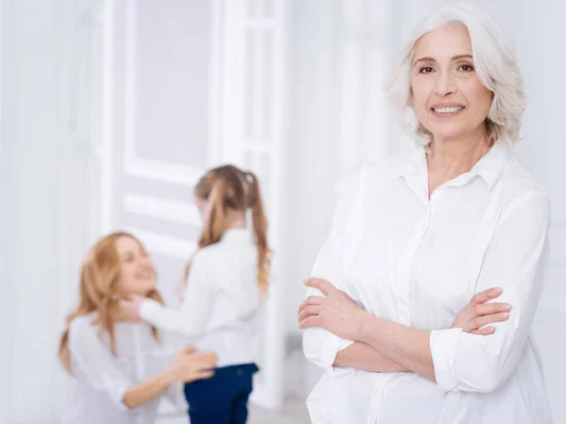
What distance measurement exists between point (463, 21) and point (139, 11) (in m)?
3.01

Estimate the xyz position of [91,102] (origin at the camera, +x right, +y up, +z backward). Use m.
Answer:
(-0.86, 0.50, -4.00)

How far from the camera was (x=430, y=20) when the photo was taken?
5.84 feet

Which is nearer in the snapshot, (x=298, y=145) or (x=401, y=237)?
(x=401, y=237)

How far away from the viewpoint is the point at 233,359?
325 centimetres

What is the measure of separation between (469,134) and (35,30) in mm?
2556

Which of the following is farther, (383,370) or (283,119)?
(283,119)

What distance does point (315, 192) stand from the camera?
431 centimetres

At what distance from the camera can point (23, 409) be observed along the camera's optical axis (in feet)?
13.0

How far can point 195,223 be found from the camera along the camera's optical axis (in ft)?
13.9

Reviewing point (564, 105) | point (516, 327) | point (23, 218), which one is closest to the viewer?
point (516, 327)

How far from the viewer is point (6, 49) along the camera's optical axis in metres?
3.73

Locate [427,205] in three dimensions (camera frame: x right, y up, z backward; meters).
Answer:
(0.30, 0.01, -1.81)

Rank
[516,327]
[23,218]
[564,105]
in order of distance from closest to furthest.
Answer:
1. [516,327]
2. [564,105]
3. [23,218]

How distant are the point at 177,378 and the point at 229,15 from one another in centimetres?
173

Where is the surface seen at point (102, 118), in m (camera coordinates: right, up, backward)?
(-0.82, 0.43, -4.01)

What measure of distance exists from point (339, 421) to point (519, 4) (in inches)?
71.2

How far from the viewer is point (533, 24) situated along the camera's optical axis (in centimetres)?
300

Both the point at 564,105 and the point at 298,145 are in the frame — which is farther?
the point at 298,145

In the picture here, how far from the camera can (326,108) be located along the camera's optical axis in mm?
4182

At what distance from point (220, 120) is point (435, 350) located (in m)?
2.65

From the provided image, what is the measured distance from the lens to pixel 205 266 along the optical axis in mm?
3291

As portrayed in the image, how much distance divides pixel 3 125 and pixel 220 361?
1.42 metres
